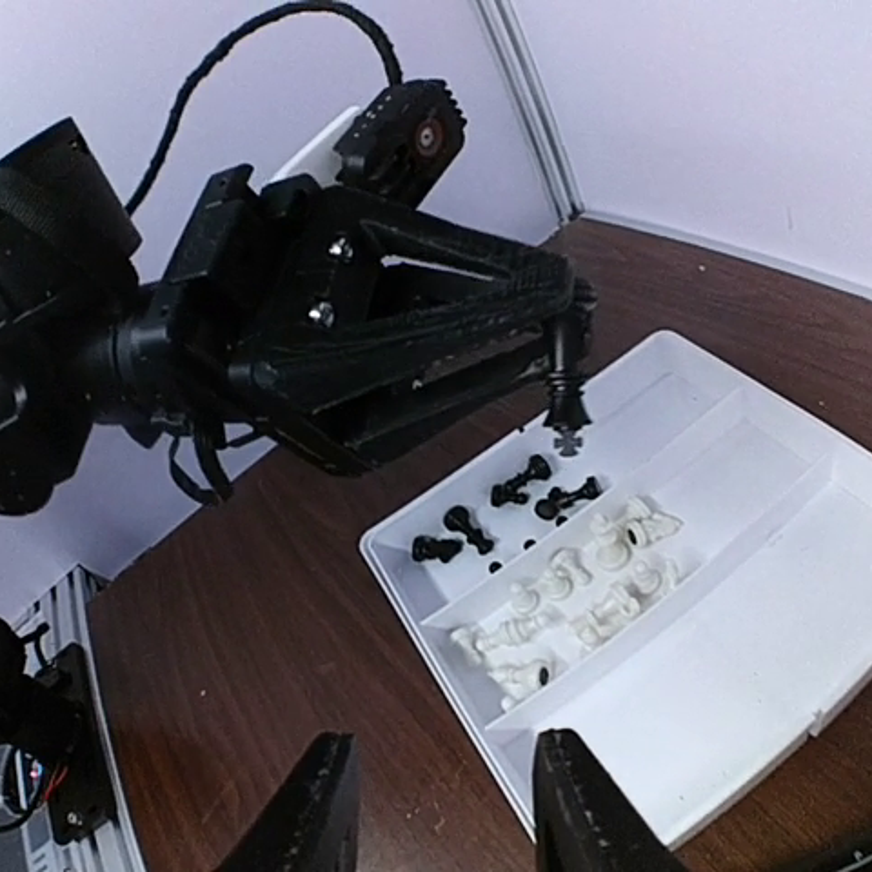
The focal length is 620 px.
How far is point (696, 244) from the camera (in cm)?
58.7
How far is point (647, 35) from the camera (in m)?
0.468
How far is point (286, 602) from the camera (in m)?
0.450
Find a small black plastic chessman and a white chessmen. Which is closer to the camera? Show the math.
Small black plastic chessman: at (456, 518), depth ~ 42.1 cm
White chessmen: at (611, 545), depth ~ 35.9 cm
Comparison: 35.9 < 42.1
Closer to the camera: white chessmen
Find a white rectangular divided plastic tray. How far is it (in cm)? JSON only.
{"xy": [812, 554], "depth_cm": 30.6}
